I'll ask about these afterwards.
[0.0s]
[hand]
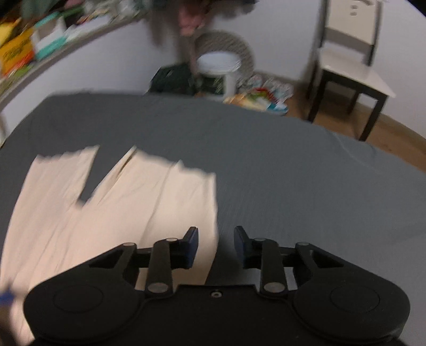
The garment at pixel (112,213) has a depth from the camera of 240 mm.
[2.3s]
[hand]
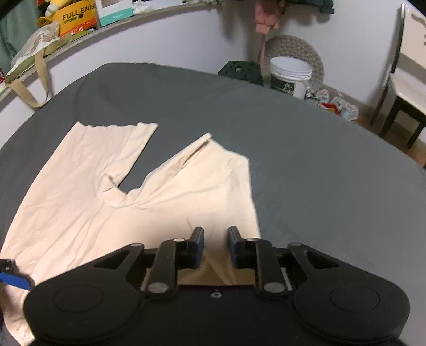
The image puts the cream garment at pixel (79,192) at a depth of 228 mm.
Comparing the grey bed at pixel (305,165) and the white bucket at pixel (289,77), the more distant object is the white bucket.
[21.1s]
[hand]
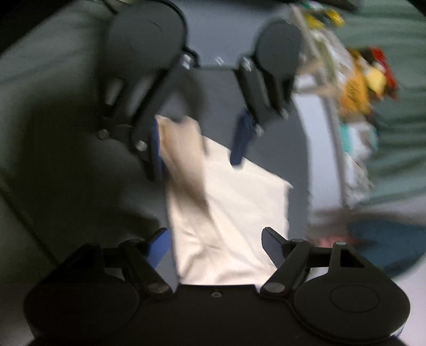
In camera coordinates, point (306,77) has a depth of 538 mm.
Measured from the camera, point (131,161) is 161 mm away.
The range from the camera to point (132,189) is 160 mm.
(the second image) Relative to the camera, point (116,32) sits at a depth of 538 mm.
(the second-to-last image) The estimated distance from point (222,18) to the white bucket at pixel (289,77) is 552 mm.
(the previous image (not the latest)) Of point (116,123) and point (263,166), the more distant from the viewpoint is point (116,123).
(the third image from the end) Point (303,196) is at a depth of 242 mm.
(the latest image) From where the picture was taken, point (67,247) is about 111 mm away.
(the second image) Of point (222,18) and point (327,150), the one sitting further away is point (222,18).
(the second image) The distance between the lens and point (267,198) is 219 mm.
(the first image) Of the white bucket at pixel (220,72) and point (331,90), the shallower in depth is the white bucket at pixel (220,72).
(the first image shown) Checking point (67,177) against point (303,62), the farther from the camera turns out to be point (303,62).
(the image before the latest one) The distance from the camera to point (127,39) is 597 mm.
